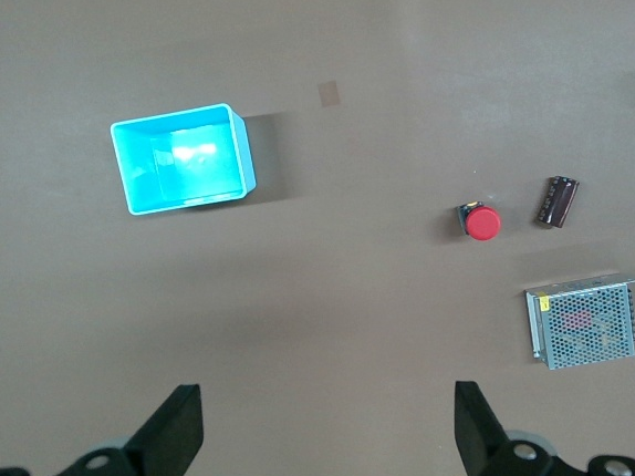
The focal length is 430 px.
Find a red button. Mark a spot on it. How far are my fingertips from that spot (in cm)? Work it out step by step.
Where the fingertips would meet: at (330, 392), depth: about 16.4 cm
Red button: at (482, 223), depth: about 48.5 cm
Forward = object depth - fingertip depth = 48.5 - 16.4 = 32.1 cm
Right of the fingertips: about 15.2 cm
Down from the fingertips: about -7.1 cm
Straight-line distance = sqrt(forward^2 + right^2 + down^2) = sqrt(32.1^2 + 15.2^2 + (-7.1)^2) = 36.2 cm
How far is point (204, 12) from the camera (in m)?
0.54
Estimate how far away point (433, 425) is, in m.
0.60
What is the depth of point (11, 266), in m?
0.59
